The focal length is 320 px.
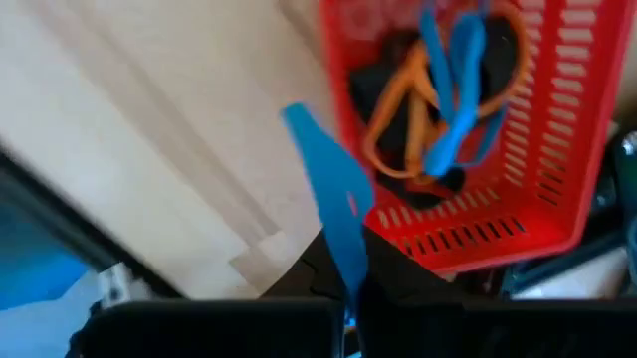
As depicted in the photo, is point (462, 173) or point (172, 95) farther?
point (462, 173)

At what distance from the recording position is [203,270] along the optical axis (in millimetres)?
230

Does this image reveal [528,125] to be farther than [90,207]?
No

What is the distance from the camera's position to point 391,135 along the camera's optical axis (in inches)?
6.49

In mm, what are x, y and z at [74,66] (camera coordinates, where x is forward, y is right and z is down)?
(162, -123, -56)

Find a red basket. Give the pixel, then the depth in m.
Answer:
(557, 158), 0.161 m

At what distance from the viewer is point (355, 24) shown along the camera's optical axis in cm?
16.1

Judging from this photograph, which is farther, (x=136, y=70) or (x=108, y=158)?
(x=108, y=158)

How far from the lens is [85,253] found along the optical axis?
211mm

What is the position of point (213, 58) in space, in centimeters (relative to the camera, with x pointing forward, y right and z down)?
(16.6, -5.3, -6.1)

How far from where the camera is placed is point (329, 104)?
0.181 meters

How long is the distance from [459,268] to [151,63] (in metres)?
0.192

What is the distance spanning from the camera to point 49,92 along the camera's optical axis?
0.550ft

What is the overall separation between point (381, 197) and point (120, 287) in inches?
7.18

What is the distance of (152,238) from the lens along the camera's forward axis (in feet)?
0.705

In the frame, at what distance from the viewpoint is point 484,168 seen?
20.2cm

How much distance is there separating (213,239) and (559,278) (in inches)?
10.10

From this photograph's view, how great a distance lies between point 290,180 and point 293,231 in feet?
0.128
